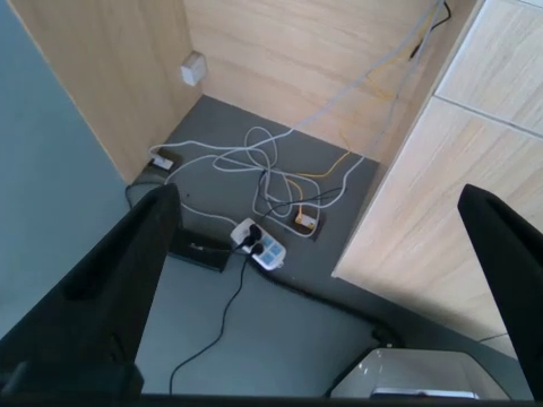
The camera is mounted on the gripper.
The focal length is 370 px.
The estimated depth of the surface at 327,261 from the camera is 1.020m.
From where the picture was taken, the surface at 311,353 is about 0.923m away.
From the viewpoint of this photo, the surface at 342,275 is 0.935m away.
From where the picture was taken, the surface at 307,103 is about 1.077m away.
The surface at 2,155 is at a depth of 1.165m.
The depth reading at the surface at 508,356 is 0.904m.
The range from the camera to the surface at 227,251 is 1.015m.
